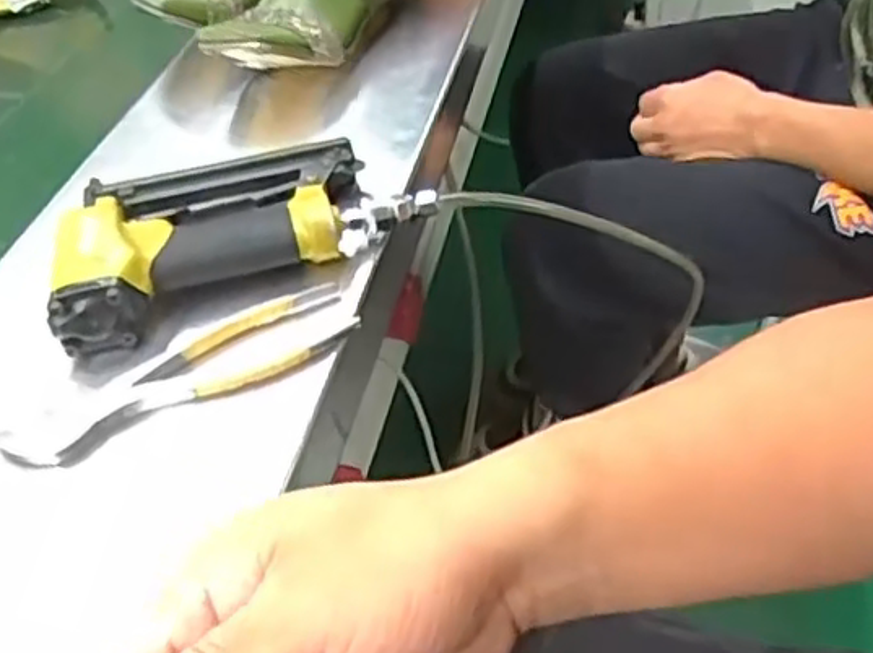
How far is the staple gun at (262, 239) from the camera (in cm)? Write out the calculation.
Edge pixels: (59, 344), (432, 190)
Physical span: about 25.7 cm
Span in the image = sqrt((432 - 59)^2 + (344 - 190)^2) = 404 px
Focal length: about 950 px
Depth = focal length * physical span / span in the image = 950 * 25.7 / 404 = 60.4 cm
